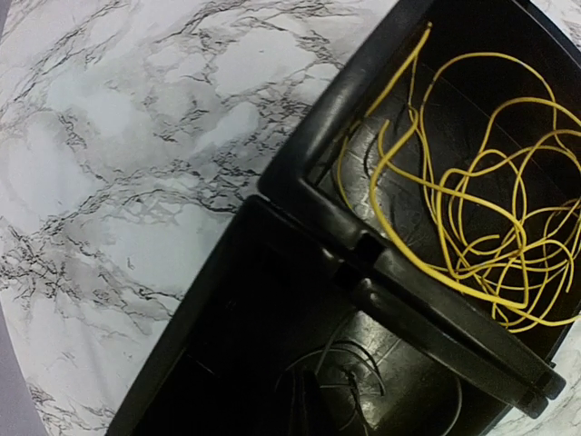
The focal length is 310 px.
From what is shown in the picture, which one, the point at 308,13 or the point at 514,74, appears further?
the point at 308,13

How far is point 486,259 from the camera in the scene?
14.8cm

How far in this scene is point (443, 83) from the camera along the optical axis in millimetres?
145

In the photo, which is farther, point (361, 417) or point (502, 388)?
point (361, 417)

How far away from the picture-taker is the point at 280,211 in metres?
0.082

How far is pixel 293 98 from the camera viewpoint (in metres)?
0.157

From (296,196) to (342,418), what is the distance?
0.154 meters

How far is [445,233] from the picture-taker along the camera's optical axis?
0.147m

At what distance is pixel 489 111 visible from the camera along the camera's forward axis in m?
0.137

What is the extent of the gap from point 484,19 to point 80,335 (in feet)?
0.969

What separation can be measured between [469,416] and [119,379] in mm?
229

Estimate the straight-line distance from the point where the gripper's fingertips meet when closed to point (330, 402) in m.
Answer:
0.091

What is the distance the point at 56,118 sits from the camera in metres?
0.167

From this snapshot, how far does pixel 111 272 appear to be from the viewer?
170 mm

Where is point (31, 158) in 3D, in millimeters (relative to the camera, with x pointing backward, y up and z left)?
(-171, 50, 203)

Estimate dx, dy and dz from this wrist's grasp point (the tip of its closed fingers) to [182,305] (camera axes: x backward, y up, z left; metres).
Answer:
(0.007, 0.029, 0.035)

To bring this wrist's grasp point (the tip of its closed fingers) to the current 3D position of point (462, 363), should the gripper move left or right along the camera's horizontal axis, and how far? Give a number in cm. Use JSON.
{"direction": "right", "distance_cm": 5.2}

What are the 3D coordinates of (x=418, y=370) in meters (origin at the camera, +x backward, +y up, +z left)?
(-0.158, -0.086, -0.073)

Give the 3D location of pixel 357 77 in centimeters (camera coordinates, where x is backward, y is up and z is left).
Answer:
(-7.8, 4.1, -1.7)

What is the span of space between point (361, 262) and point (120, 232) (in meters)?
0.153

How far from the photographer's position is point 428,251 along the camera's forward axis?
152mm

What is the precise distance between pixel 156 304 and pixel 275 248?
0.409 feet

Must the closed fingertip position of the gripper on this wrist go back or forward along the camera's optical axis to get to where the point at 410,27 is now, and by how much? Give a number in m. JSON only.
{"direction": "back", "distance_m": 0.017}

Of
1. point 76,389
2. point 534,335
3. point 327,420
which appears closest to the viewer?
point 327,420

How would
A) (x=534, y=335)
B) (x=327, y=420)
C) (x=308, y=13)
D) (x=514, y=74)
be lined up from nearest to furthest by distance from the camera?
1. (x=327, y=420)
2. (x=514, y=74)
3. (x=534, y=335)
4. (x=308, y=13)

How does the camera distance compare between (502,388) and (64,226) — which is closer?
(502,388)

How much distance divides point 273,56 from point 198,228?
0.106 m
